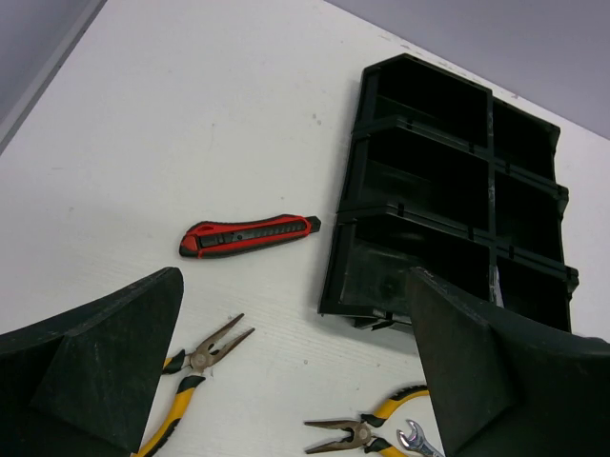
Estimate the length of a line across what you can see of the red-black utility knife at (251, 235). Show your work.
True size ≈ 15.2 cm
Edges: (181, 242), (319, 229)
Size in pixels = √((319 - 181)² + (242 - 229)²) = 139 px
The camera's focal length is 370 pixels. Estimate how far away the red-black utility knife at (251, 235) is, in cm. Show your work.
Depth = focal length × true size / size in pixels = 370 × 15.2 / 139 = 40.5 cm
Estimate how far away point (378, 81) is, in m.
0.528
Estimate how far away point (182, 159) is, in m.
0.421
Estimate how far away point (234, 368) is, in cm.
36.4
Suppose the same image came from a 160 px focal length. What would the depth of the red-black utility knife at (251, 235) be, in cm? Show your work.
Depth = focal length × true size / size in pixels = 160 × 15.2 / 139 = 17.5 cm
